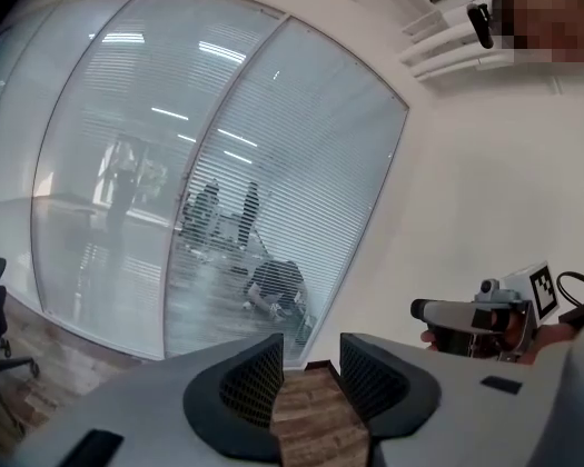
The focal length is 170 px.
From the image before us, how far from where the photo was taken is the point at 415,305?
16.3 cm

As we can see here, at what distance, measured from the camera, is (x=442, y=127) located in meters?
1.001

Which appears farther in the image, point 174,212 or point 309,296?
point 309,296

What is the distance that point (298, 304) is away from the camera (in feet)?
3.563

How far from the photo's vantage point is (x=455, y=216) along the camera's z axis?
79.6 centimetres

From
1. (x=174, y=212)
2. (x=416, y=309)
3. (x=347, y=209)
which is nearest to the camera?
(x=416, y=309)

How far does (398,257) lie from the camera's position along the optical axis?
1.082m

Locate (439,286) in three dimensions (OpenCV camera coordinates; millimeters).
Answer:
(896, 304, 761)

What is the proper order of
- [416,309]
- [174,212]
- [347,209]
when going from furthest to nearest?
[347,209], [174,212], [416,309]

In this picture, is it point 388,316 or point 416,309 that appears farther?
point 388,316

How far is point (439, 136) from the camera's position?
1008mm

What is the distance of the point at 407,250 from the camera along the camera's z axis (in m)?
1.037

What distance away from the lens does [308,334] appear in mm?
1177

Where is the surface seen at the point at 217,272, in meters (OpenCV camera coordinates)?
(-0.419, 0.212, 0.894)

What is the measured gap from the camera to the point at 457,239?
0.749 meters

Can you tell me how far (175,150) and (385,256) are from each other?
149.1cm

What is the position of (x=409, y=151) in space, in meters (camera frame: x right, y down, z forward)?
(0.903, -0.676, 1.089)

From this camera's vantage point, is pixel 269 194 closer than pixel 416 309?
No

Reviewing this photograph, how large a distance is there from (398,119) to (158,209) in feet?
5.446

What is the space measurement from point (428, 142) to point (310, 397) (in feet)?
7.578

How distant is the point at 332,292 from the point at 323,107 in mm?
1223

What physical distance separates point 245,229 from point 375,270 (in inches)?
39.59

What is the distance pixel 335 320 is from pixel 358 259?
53.4 centimetres
